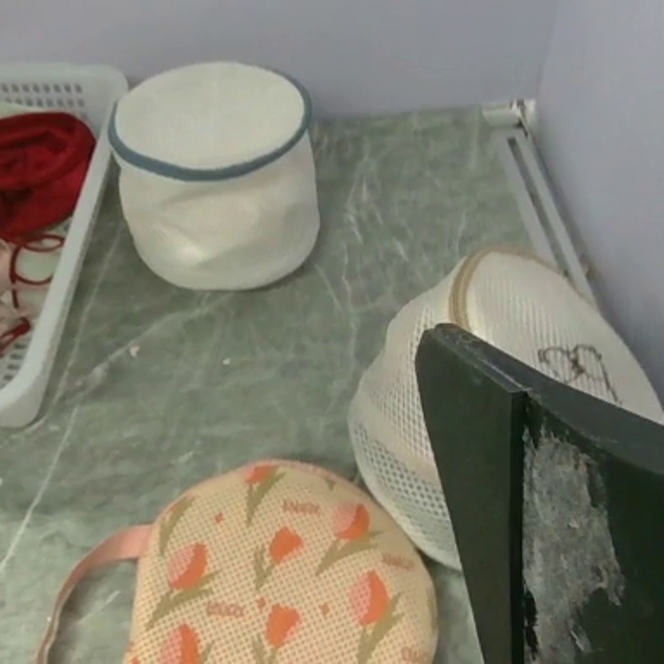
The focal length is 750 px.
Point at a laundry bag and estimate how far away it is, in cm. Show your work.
Pixel: (208, 127)
Edge pixels: (204, 65), (223, 289)
Size in pixels = √((223 - 204)² + (289 - 65)²) = 225 px
Real size ≈ 19.3 cm
Distance from the camera = focal length · real size / size in pixels = 750 · 19.3 / 225 = 64.3 cm
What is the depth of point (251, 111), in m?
0.602
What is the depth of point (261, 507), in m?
0.465
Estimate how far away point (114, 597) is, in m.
0.490
